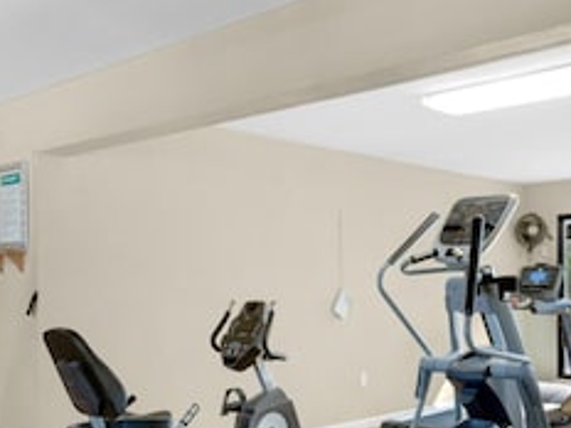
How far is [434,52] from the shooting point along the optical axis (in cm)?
301

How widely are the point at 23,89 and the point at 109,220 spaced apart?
98 cm

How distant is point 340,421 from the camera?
706 centimetres

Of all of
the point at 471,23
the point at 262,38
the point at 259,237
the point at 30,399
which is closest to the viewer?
the point at 471,23

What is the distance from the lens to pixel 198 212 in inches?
244

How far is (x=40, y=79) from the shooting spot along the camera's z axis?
16.9 feet

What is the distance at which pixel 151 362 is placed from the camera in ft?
19.1

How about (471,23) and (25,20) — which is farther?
(25,20)

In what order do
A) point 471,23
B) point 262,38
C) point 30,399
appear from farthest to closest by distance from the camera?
point 30,399 → point 262,38 → point 471,23

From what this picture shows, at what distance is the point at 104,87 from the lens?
484 centimetres

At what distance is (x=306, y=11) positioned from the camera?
11.7 feet

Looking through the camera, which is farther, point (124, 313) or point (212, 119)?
point (124, 313)

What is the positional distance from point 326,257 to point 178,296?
1.57m

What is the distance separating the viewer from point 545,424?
414 cm

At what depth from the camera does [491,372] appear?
3955mm

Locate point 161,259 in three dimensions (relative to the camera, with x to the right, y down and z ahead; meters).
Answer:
(-0.87, 0.34, 5.95)

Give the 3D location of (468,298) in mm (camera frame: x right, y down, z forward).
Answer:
(904, 418, 3847)

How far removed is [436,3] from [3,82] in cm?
316

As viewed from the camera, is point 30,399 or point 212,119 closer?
point 212,119

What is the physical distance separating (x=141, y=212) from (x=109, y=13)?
7.16ft

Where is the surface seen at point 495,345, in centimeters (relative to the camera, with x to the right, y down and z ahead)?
(119, 74, 439)

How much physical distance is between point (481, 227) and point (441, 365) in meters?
0.73

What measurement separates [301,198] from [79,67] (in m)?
2.55
